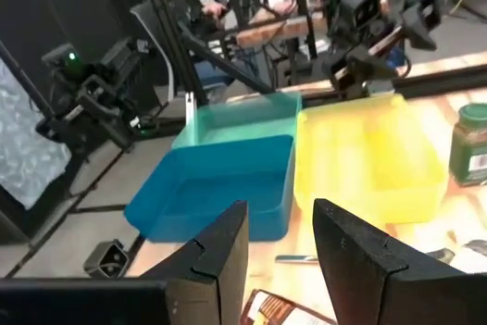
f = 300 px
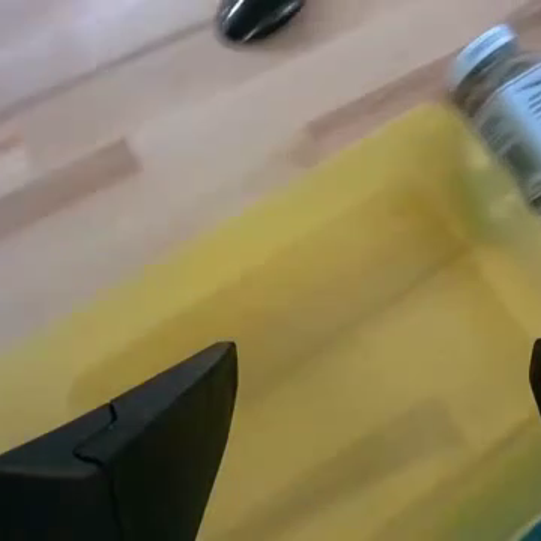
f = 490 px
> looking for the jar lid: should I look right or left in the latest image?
right
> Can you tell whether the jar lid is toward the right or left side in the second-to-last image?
right
